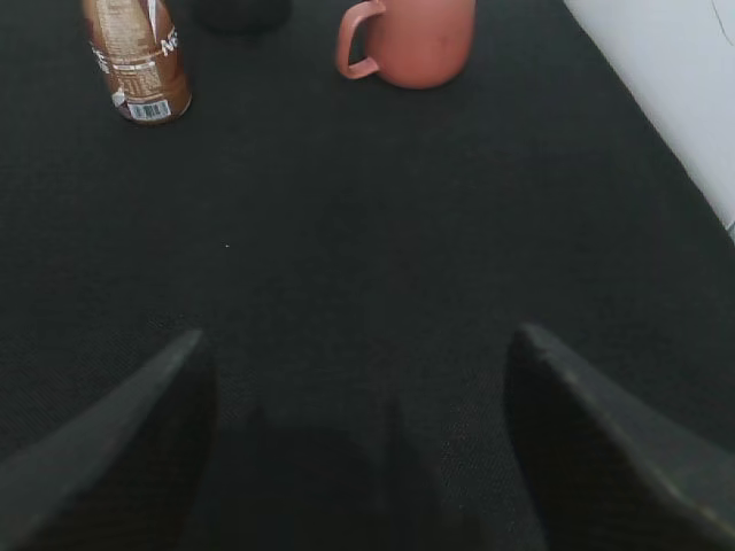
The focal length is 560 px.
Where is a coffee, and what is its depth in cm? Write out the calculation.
Position in the image: (136, 60)
Edge pixels: (100, 66), (179, 49)
Span in the image = √((179 − 100)² + (66 − 49)²) = 81 px
Real span ≈ 5.3 cm
Distance from the camera = focal length × real span ÷ span in the image = 560 × 5.3 ÷ 81 = 36.6 cm
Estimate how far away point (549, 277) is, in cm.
34.7
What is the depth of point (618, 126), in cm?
41.0
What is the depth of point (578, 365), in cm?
9.6
